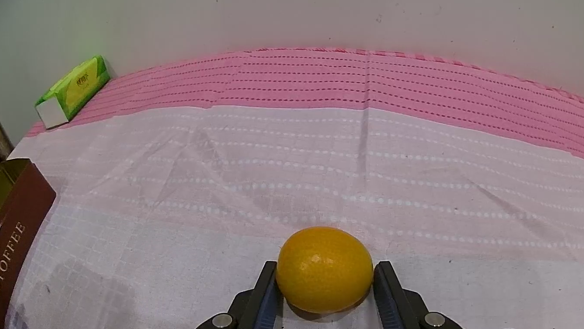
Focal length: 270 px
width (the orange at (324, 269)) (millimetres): 41
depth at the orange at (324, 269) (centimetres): 10.0
